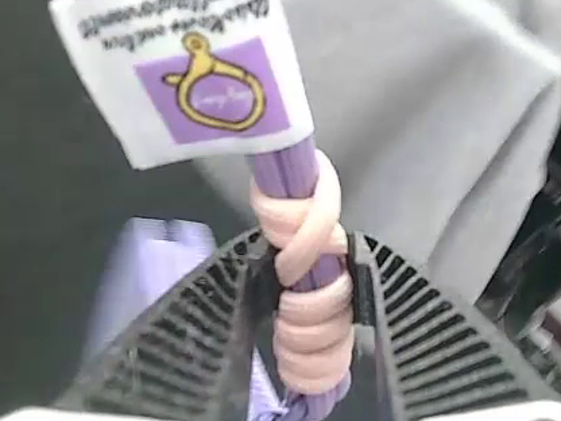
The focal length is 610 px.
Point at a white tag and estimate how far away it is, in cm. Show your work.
Location: (184, 58)
Opposite edges: (90, 93), (292, 43)
Size in the image = sqrt((292 - 90)**2 + (93 - 43)**2) = 208 px
Real size ~ 3.3 cm
Depth = focal length * real size / size in the image = 610 * 3.3 / 208 = 9.7 cm
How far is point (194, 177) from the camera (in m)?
0.527
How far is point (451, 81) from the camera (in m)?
0.521
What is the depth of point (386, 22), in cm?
50.7
